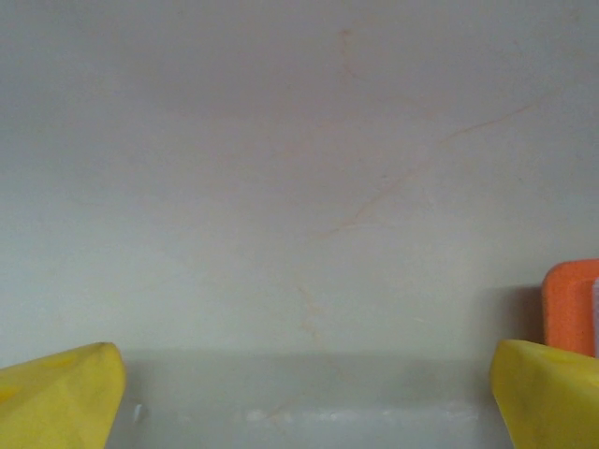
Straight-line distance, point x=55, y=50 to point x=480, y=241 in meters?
I'd say 0.141 m.

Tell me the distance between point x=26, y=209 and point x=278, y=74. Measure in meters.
It comes to 0.086 m.

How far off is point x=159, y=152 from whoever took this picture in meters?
About 0.110 m.

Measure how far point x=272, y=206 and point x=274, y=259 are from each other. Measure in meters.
About 0.016 m, straight-line.

